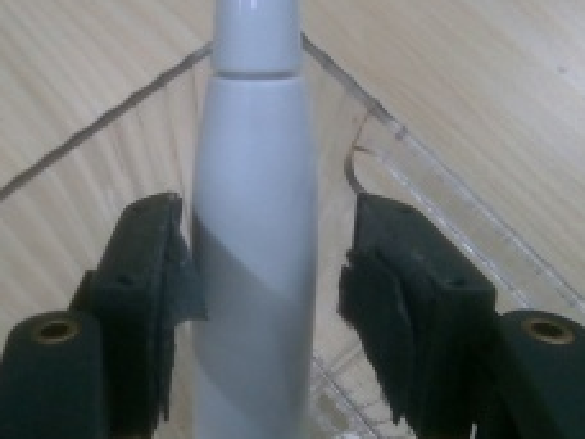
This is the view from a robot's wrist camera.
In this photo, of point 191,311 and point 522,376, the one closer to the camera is point 522,376.
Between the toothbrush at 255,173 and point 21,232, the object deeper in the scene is point 21,232.
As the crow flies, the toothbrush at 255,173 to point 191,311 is 2.4cm.
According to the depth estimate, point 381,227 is 9.1cm from the camera.
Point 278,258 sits 8.5cm from the camera.
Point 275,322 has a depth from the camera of 8.8cm.
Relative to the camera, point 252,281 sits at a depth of 8.5cm.
